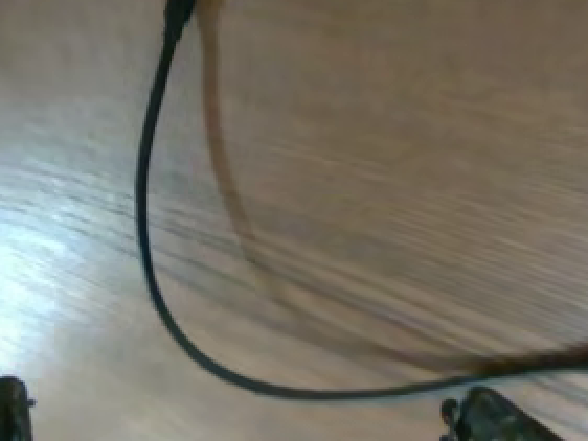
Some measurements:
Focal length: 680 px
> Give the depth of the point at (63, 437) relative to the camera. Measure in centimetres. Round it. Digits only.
34
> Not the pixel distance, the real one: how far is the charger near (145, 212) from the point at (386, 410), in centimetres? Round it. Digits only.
12
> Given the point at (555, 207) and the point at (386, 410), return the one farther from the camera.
point at (386, 410)
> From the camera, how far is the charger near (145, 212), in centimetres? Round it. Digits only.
27
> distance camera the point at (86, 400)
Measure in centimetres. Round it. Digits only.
32
